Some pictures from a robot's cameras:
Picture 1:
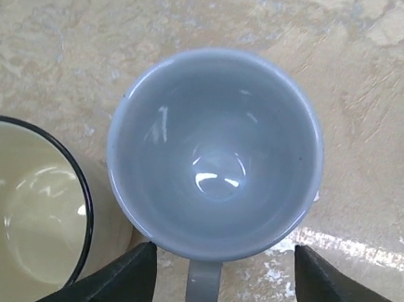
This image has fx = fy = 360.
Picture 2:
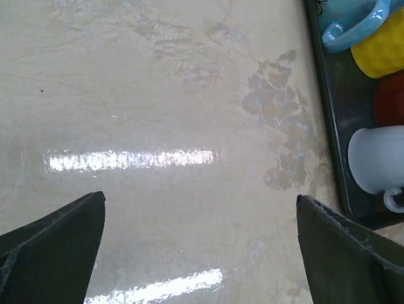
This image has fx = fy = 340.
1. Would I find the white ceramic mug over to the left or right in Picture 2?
right
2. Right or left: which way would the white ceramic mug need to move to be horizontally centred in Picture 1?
right
